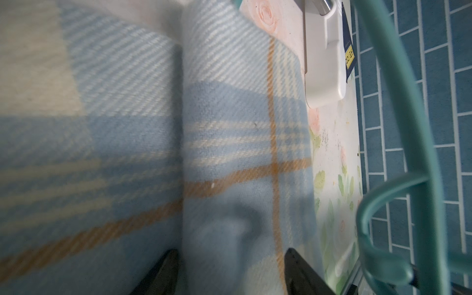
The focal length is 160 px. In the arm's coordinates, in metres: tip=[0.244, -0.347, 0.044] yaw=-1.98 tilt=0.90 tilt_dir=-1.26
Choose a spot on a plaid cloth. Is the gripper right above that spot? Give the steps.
Plaid cloth: pixel (154, 143)
Going straight down, the gripper lands at: (215, 243)
Gap right in the image ≈ -0.040 m
Gap up in the image ≈ 0.056 m
Image right, in the arm's axes = (cos(yaw), sin(yaw)) = (cos(-1.98), sin(-1.98)) = (-0.398, -0.917)
Image up, in the arm's axes = (-sin(yaw), cos(yaw)) = (0.917, -0.398)
Move = gap right · image right + gap up · image up = -0.040 · (-0.398, -0.917) + 0.056 · (0.917, -0.398) = (0.067, 0.014) m
Target = tip + move = (0.244, -0.347) + (0.067, 0.014) = (0.311, -0.333) m
Distance to move = √(0.067² + 0.014²) = 0.068 m
Lined up (within 0.02 m)? 0.068 ≥ 0.02, so no
